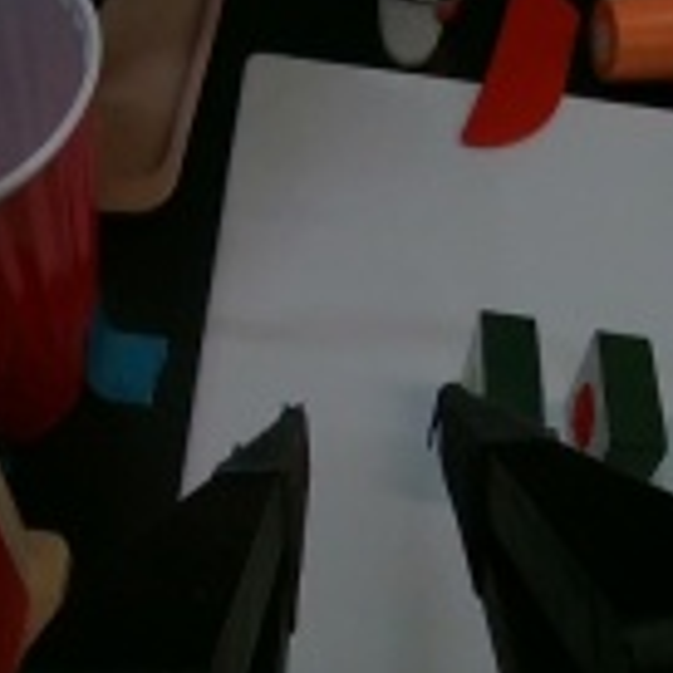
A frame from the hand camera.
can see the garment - NO
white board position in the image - (x=469, y=218)
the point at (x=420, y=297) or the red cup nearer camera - The red cup
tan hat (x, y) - Not in this picture
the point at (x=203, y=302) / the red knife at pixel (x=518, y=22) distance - 21.1cm
